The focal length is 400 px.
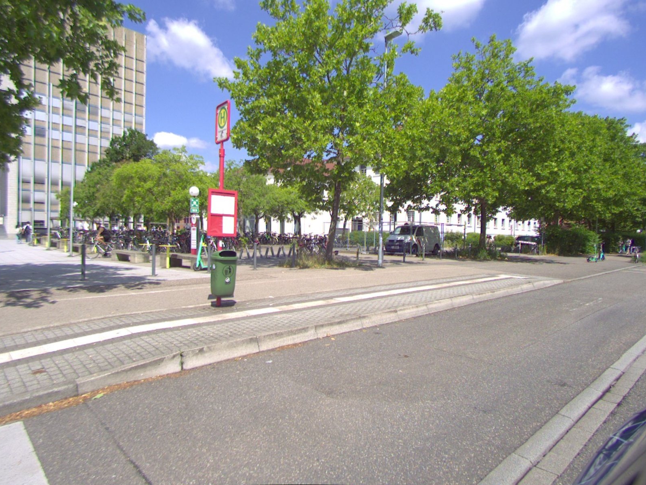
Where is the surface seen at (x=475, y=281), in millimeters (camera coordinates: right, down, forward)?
(4285, 1046, 11609)

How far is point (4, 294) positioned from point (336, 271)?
26.9 ft

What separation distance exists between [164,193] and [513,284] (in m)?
19.3

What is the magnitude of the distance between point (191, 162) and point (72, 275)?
46.0 feet

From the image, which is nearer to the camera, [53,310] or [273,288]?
[53,310]

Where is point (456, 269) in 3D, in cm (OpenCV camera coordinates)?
(484, 95, 1488)

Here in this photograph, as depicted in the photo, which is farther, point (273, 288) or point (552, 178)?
point (552, 178)

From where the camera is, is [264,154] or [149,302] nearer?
[149,302]

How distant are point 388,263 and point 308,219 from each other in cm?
3012

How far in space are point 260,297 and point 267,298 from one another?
0.53ft

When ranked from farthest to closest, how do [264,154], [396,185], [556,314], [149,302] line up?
[396,185] → [264,154] → [556,314] → [149,302]

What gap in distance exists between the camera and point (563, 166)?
21890 mm

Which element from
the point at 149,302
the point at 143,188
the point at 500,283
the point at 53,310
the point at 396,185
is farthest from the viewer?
the point at 396,185

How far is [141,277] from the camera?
9962 millimetres

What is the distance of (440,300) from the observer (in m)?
8.15

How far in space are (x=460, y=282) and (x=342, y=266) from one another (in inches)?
175

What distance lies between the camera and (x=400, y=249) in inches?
980

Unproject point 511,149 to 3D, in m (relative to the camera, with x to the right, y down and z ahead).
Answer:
(10.38, -4.95, 22.70)

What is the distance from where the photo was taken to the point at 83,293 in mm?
7164

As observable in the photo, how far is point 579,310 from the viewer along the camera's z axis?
28.5 ft

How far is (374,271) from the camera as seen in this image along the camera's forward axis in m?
12.9

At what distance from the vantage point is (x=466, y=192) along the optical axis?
20.5 meters

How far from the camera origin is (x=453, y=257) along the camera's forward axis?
23.0m
